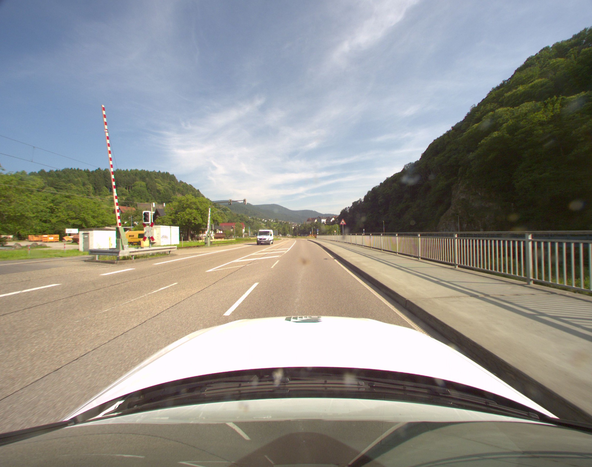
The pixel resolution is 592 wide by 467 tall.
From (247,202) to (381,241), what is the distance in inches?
793

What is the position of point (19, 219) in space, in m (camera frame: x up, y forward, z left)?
(1.86, 33.25, 42.15)

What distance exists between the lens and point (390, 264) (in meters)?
8.98

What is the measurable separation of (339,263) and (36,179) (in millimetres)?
47383

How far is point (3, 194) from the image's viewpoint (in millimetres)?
30241

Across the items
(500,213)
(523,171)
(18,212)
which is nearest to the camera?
(18,212)

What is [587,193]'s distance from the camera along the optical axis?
2227 inches

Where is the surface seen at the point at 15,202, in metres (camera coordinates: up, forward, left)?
(4.14, 31.27, 40.24)

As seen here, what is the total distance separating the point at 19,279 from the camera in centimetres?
783

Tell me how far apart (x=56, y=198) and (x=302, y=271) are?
8915cm

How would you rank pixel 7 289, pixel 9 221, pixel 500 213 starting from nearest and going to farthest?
pixel 7 289 < pixel 9 221 < pixel 500 213

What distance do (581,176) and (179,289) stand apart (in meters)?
78.1

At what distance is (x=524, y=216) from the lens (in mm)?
60551

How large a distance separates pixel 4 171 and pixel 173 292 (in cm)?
4796

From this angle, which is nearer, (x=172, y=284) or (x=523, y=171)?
(x=172, y=284)

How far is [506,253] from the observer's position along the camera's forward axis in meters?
5.55

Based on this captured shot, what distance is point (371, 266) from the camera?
339 inches

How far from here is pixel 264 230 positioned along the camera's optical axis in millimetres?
34498

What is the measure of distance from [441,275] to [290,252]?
12.5 metres

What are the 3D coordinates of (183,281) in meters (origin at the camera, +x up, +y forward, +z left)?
(-1.60, 7.19, 3.77)

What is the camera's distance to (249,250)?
2199 centimetres

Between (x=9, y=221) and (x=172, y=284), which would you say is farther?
(x=9, y=221)

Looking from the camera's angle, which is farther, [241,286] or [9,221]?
[9,221]
